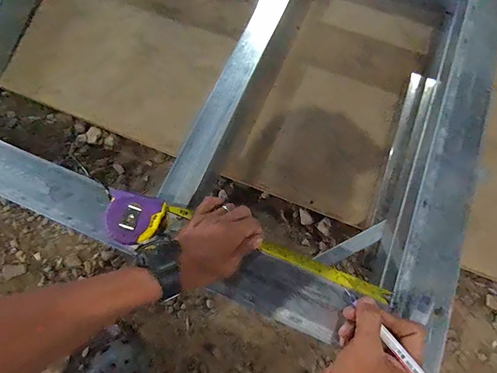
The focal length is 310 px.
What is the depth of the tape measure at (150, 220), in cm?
42.6
